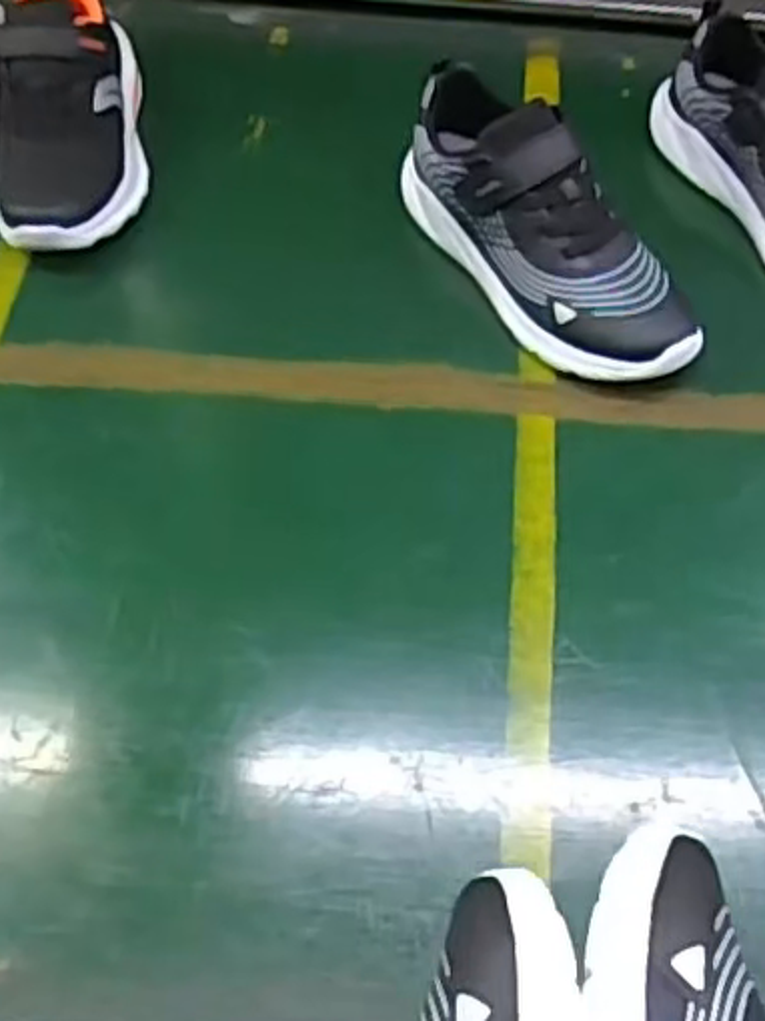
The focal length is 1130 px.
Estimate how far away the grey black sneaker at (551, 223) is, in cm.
71.8
